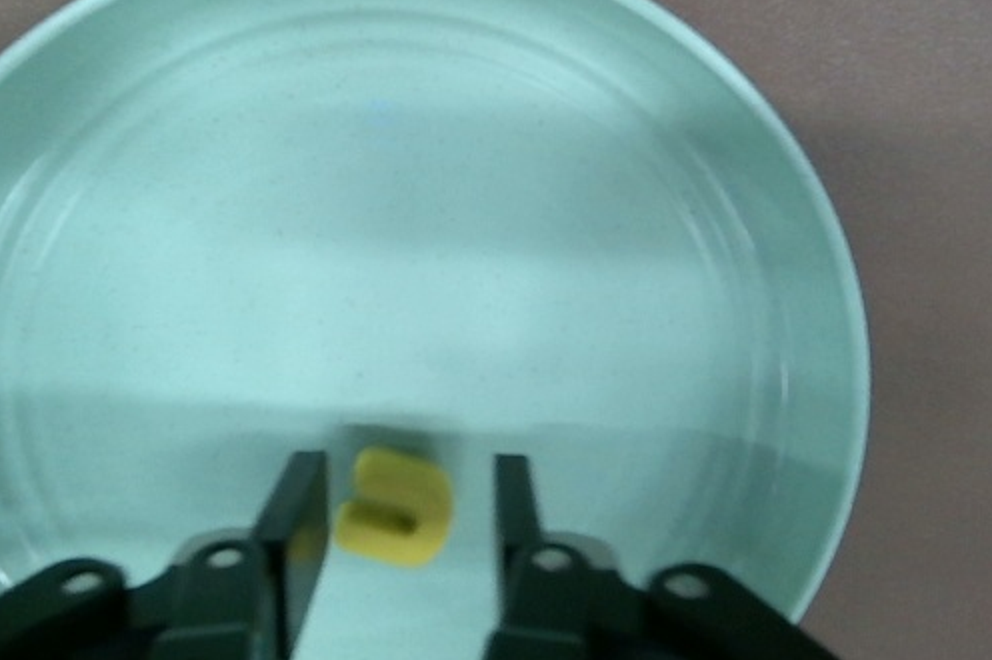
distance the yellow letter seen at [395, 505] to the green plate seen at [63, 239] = 8.8 centimetres
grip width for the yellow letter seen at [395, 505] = 2.2 centimetres
